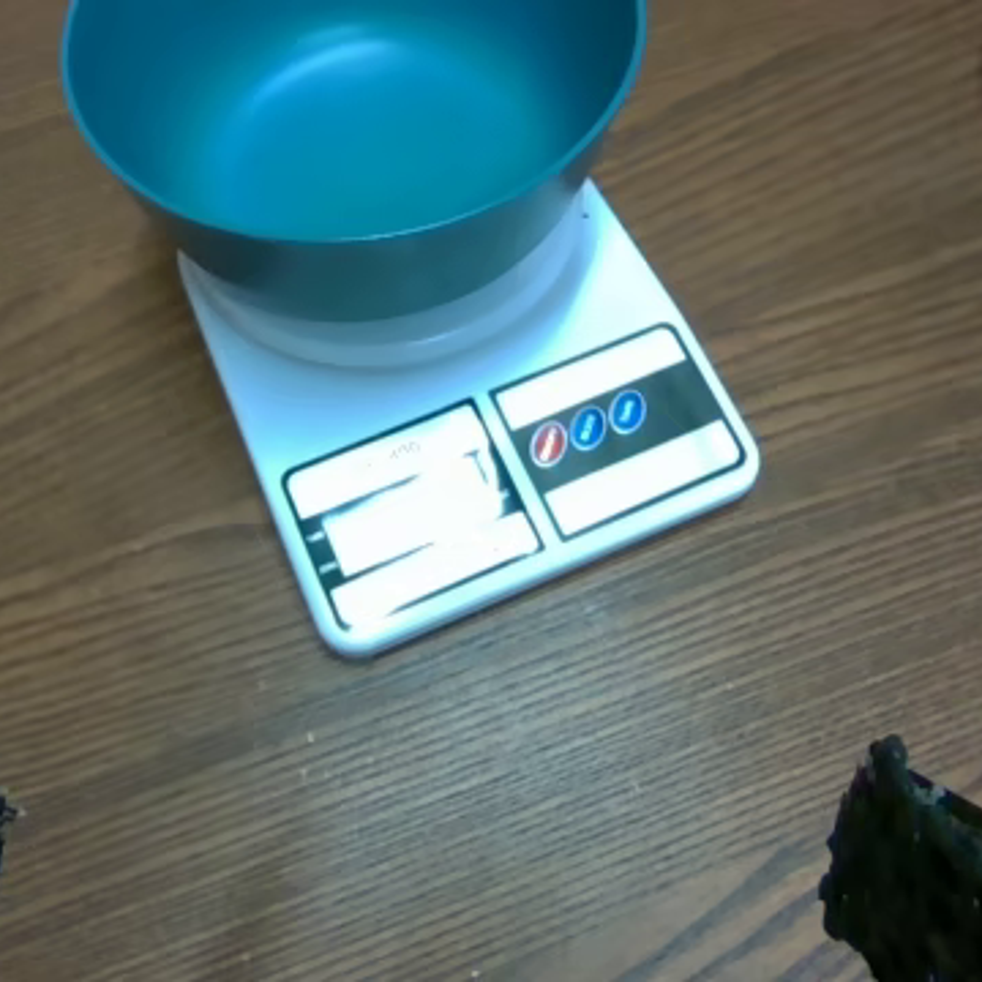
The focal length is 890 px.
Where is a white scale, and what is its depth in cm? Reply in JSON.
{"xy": [492, 435], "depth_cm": 28.7}
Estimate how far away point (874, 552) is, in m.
0.287
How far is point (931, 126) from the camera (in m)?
0.362
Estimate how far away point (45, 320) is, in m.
0.339
